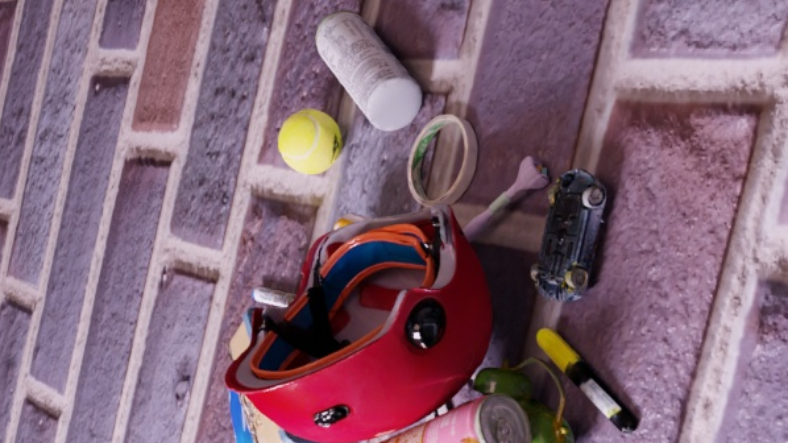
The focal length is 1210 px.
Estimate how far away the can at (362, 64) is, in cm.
119.1
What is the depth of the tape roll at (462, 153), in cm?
111.7
